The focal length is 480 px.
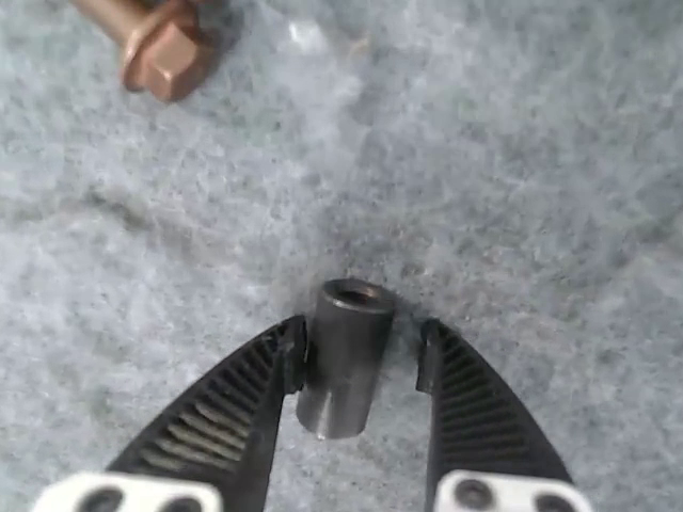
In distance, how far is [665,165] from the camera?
0.108 meters

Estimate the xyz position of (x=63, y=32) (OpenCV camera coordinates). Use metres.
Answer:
(-0.061, -0.047, 0.101)

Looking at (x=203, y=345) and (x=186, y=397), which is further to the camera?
(x=203, y=345)

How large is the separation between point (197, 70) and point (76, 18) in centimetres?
2.9

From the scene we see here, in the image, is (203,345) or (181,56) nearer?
(181,56)

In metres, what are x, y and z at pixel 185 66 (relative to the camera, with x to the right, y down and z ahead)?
(-0.033, -0.038, 0.096)

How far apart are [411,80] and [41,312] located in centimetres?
10.6

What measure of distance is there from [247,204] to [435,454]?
6.7 cm

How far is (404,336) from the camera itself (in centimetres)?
12.2

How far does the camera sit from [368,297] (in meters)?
0.114

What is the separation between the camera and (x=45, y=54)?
0.103 m

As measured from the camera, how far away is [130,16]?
0.092 metres

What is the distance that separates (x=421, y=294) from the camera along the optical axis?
0.119 m

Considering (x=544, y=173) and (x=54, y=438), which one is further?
(x=54, y=438)

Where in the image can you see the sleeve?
(344, 363)

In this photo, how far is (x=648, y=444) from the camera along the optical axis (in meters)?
0.131

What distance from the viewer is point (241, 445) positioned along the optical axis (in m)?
0.083

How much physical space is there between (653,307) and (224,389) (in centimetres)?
10.3
